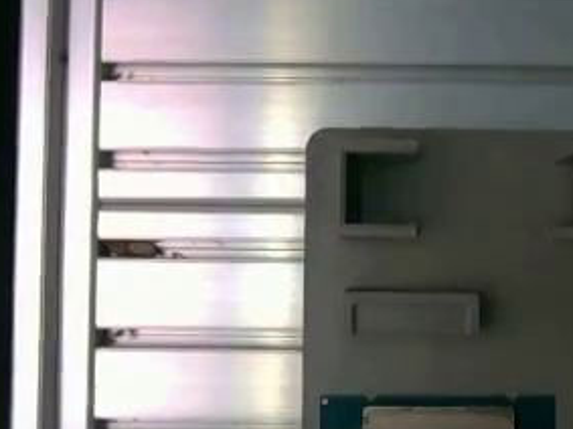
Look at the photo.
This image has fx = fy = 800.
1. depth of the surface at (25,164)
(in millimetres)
375
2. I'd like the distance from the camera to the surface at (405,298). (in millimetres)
335
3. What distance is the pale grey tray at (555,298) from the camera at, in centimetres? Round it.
34
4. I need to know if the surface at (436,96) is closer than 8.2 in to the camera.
no
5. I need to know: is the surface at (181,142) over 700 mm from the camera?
no
